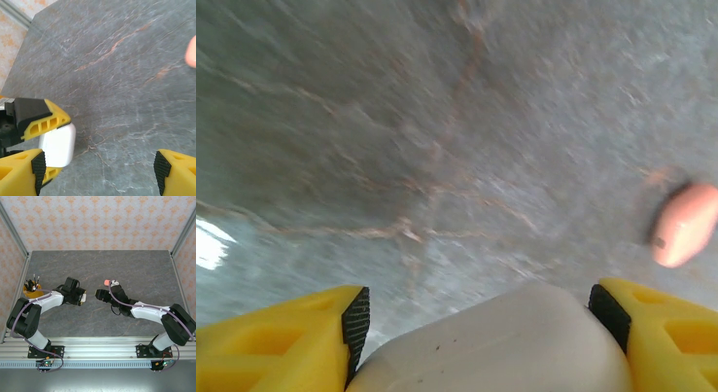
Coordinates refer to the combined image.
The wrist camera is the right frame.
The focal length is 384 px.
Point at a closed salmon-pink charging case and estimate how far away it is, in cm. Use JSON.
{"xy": [687, 223], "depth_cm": 22.7}
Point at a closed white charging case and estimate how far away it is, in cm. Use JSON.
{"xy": [494, 343], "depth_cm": 6.9}
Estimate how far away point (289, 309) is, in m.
0.07
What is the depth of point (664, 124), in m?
0.18
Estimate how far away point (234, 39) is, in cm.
7.3
